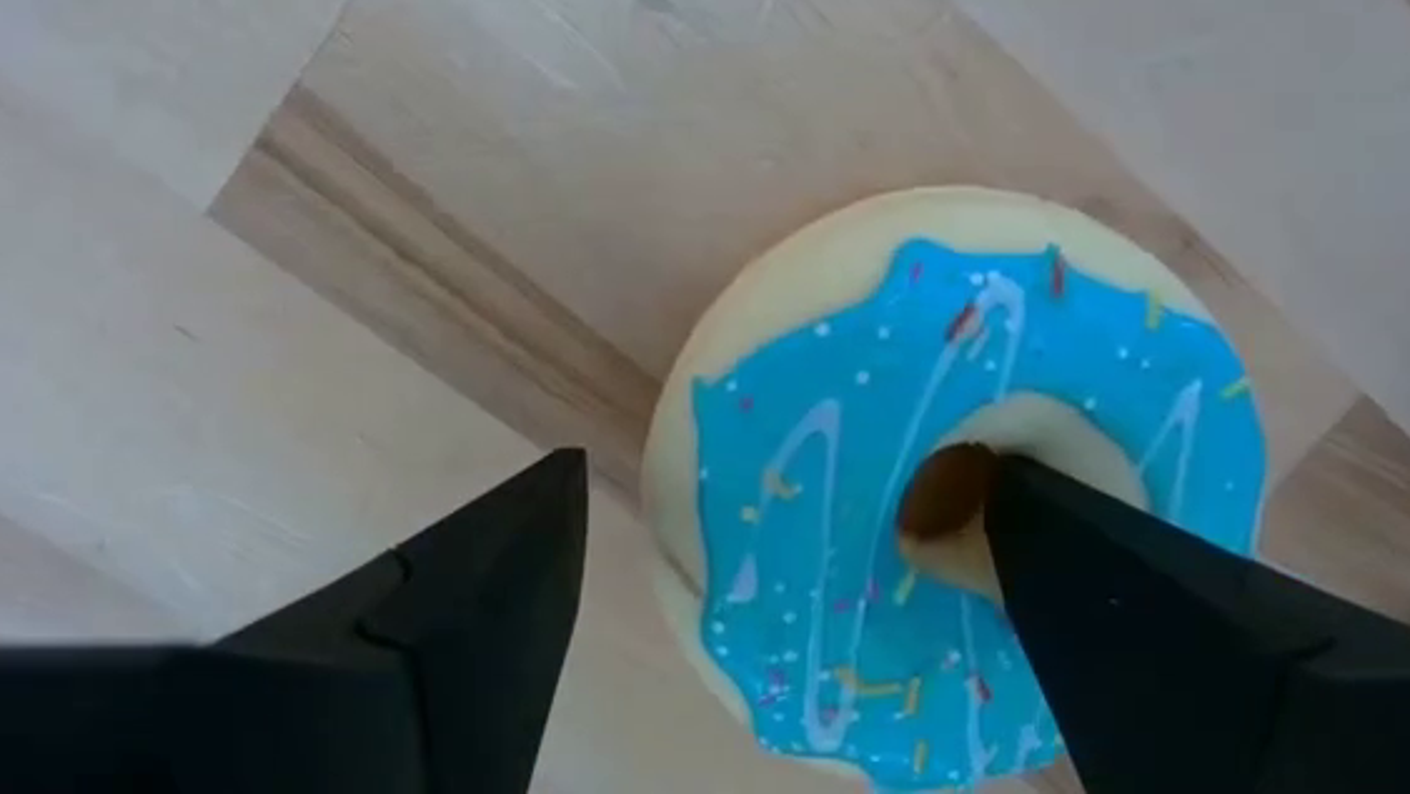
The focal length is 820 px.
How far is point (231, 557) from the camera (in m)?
0.122
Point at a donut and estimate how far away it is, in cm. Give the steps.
Pixel: (955, 316)
Edges: (724, 701), (1143, 253)
Apparent size = sqrt((1143 - 724)**2 + (701 - 253)**2) = 613 px
Physical size ~ 7.9 cm
Depth = focal length * physical size / apparent size = 820 * 7.9 / 613 = 10.6 cm
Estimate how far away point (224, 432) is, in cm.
11.8
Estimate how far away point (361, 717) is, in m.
0.052
